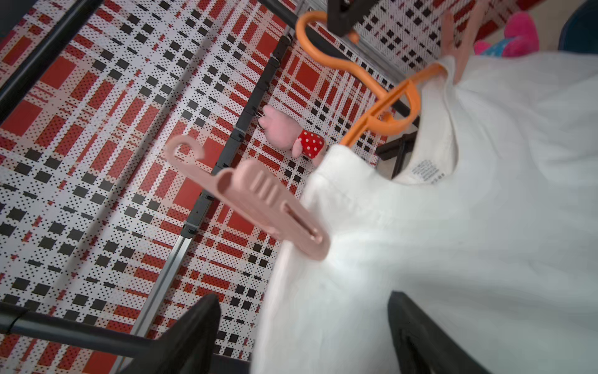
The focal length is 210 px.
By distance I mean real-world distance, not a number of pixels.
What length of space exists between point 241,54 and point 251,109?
0.17 metres

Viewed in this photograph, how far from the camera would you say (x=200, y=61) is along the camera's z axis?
57.1 cm

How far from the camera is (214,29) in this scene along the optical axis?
592mm

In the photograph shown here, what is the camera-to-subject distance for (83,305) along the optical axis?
1.466ft

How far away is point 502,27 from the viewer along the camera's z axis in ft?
1.86

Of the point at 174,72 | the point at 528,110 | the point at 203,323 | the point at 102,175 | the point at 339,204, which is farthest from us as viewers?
the point at 174,72

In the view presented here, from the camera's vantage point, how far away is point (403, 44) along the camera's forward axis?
70.8 centimetres

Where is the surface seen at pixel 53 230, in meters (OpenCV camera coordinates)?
(-0.520, 0.088, 0.439)

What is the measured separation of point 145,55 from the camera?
524 mm

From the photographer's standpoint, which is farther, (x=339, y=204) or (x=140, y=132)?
(x=140, y=132)

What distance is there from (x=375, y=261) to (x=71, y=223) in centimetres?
63.4

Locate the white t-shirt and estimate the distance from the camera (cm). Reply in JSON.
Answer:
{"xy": [453, 242], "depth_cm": 11.9}

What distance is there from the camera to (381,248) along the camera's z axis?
11.1cm

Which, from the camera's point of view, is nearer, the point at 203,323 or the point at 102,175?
the point at 203,323

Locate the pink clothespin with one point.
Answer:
(265, 207)

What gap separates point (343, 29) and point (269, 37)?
59.6 centimetres

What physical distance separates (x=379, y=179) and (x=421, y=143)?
0.255 ft

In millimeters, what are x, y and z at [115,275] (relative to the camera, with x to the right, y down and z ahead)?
(-419, 189, 471)

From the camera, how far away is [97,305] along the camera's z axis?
0.46 m
